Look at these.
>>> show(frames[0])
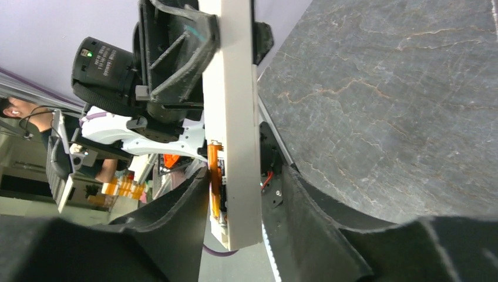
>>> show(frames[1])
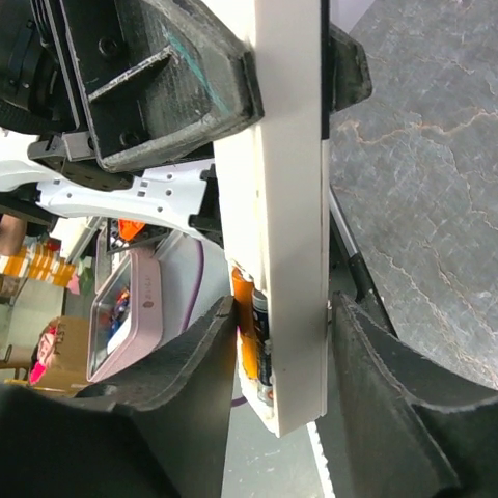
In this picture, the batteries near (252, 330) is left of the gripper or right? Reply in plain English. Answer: That's left.
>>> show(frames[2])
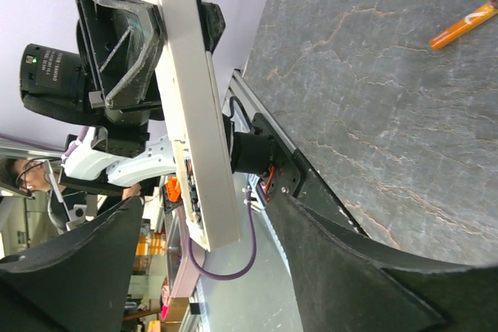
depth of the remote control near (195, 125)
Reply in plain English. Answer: Looks like 144 mm.
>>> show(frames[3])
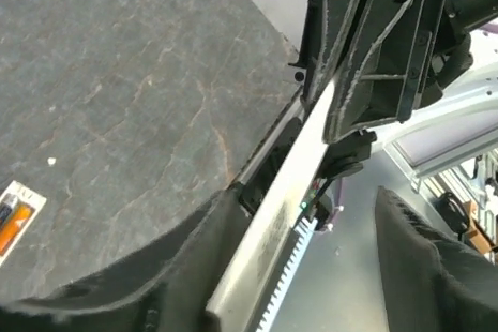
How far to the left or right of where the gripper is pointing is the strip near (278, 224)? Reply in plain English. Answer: Best guess: 8 mm to the left.
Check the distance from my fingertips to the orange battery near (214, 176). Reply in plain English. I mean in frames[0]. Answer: About 19 mm from the orange battery near (214, 176).
